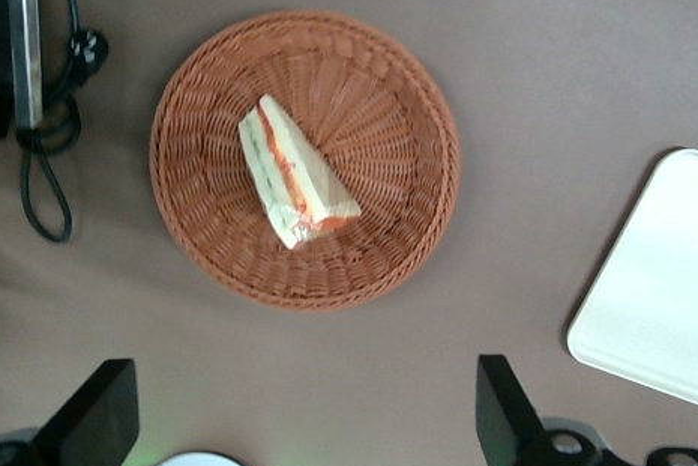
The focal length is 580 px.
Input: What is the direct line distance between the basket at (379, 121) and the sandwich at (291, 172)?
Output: 4.5 inches
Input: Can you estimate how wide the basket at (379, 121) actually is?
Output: 11.5 inches
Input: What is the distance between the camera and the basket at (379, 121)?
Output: 22.7 inches
